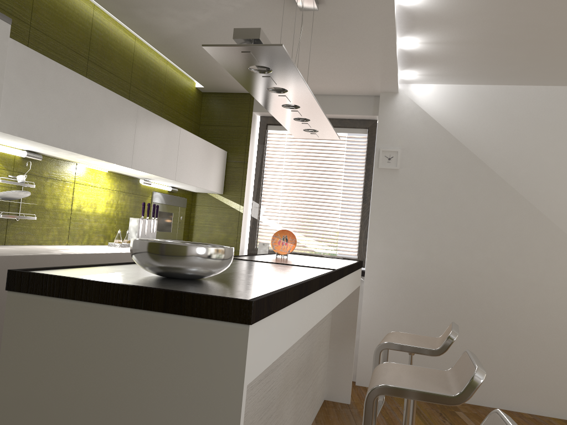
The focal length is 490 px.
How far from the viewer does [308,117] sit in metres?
2.89

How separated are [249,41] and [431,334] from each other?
3.24m

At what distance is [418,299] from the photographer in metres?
4.32

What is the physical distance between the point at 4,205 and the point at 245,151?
8.43 feet

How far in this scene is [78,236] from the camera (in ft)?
10.9

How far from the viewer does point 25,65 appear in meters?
2.32

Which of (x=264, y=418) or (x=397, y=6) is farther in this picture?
(x=397, y=6)

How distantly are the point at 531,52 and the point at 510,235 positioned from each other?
1.50 meters

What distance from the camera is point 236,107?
496 cm

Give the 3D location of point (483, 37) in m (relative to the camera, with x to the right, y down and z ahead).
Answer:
(1.36, -1.20, 3.35)

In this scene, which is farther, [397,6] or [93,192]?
[93,192]

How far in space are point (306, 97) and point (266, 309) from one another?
1.52m

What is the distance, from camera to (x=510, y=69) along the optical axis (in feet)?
12.8

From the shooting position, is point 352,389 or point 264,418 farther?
point 352,389

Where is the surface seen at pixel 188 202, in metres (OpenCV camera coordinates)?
(-0.95, -0.10, 4.93)

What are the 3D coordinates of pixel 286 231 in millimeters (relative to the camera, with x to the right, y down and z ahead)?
(21, 134, 3440)

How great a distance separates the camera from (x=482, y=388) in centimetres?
415

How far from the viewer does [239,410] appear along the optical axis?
1091 mm

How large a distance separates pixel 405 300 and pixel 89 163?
2.83 m

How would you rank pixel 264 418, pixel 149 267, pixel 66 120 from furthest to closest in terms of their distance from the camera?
pixel 66 120 → pixel 264 418 → pixel 149 267

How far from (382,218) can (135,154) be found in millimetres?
2243

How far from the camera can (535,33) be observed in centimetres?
322

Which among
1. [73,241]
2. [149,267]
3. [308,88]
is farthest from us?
[73,241]
